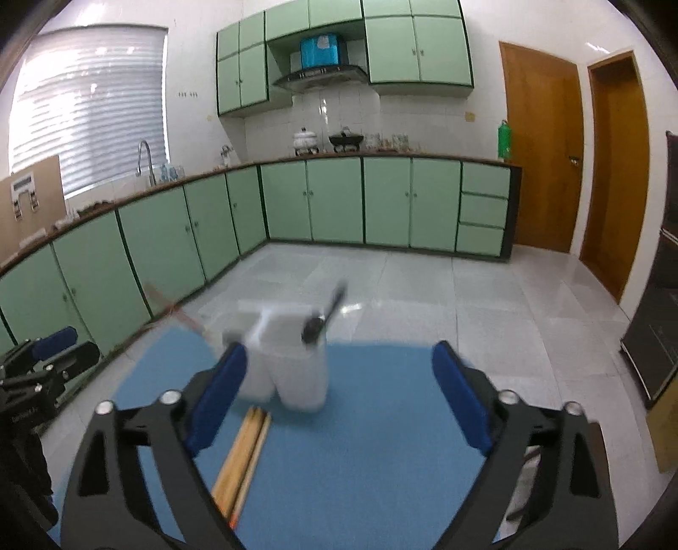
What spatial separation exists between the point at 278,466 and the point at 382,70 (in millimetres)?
2071

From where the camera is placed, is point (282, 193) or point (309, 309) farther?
point (282, 193)

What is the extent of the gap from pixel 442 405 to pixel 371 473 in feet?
0.43

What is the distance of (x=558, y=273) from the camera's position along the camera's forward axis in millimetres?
1502

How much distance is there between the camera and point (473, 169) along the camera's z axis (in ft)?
4.78

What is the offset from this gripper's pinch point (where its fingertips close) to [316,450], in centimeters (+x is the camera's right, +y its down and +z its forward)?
(-2.9, 16.3, 12.0)

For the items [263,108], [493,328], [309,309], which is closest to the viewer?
[309,309]

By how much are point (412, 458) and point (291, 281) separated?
4.860 ft

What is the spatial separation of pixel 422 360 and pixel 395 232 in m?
1.60

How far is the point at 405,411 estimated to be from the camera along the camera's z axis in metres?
0.29

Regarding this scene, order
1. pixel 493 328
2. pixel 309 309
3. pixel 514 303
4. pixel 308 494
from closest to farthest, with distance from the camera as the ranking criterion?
pixel 308 494 → pixel 309 309 → pixel 493 328 → pixel 514 303

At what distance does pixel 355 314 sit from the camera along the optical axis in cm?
129.6

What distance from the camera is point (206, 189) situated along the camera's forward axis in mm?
1474

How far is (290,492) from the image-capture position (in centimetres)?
20.0

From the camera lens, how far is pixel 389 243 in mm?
1934

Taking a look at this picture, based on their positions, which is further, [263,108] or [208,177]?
[263,108]

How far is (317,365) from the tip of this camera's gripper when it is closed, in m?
0.16

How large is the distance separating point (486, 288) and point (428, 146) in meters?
1.28

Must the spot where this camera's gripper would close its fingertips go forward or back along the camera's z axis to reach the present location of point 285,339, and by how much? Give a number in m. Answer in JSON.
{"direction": "forward", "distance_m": 0.173}

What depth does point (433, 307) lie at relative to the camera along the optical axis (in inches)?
51.34

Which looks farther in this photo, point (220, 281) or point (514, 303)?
point (220, 281)

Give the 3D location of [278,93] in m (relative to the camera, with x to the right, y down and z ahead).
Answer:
(-0.546, -1.617, 1.829)

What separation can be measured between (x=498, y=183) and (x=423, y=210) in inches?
23.07

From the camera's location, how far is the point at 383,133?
197.5 cm

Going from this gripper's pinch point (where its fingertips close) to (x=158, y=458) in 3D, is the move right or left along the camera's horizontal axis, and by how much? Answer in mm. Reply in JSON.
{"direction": "left", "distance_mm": 49}

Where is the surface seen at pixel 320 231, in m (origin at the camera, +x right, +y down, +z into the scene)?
(-0.158, -0.370, 2.083)

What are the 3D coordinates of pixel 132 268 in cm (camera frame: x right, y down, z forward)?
(-110.6, -4.7, 105.4)
